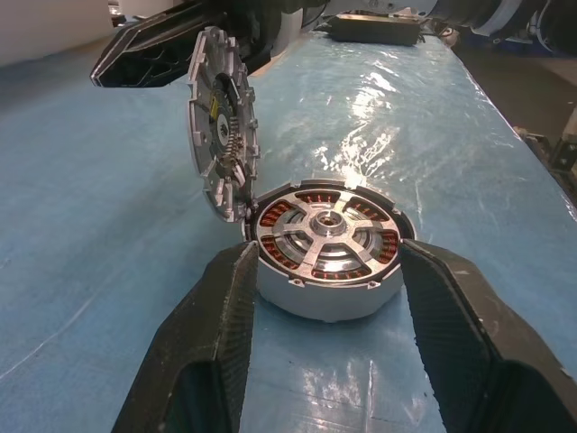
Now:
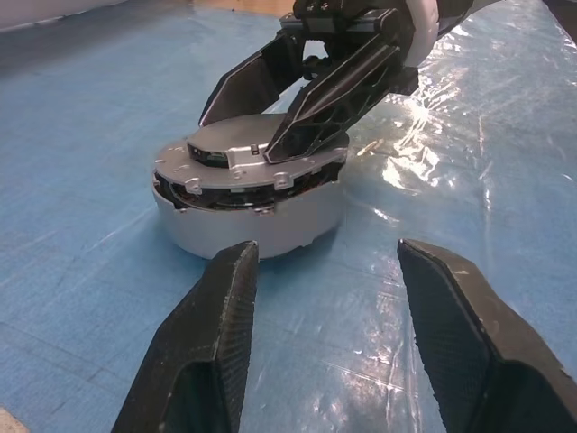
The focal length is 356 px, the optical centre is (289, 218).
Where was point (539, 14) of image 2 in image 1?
[454, 69]
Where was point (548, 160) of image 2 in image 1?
[483, 229]
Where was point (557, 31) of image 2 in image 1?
[473, 86]
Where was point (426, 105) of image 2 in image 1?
[364, 172]
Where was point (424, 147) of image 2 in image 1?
hidden
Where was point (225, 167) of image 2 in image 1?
moved
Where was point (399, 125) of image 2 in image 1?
hidden
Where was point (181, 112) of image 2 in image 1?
[107, 193]
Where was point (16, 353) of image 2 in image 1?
out of view
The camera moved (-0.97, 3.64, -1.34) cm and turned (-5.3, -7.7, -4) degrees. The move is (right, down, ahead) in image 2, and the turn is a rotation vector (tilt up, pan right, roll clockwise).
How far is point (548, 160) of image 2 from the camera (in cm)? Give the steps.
Same point in image 1: (483, 229)
Lens distortion: small
With the camera's turn undone = (483, 229) rotated by (5.3, 7.7, 4) degrees = (550, 212)
Parallax in y = 212 − 160 = 52 px
Pixels from centre = 212 − 218 = -6 px
Depth = (focal length × move down − pixels from centre × move ahead) ÷ parallax = (356 × 3.64 − (-6) × (-1.34)) ÷ 52 = (1295.84 − 8.04) ÷ 52 = 1287.8 ÷ 52 = 24.8 cm
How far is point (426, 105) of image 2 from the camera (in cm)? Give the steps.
Same point in image 1: (364, 172)
Lens distortion: small
With the camera's turn undone = (364, 172) rotated by (5.3, 7.7, 4) degrees = (422, 143)
Parallax in y = 143 − 105 = 38 px
Pixels from centre = 143 − 218 = -75 px
Depth = (focal length × move down − pixels from centre × move ahead) ÷ parallax = (356 × 3.64 − (-75) × (-1.34)) ÷ 38 = (1295.84 − 100.5) ÷ 38 = 1195.34 ÷ 38 = 31.5 cm
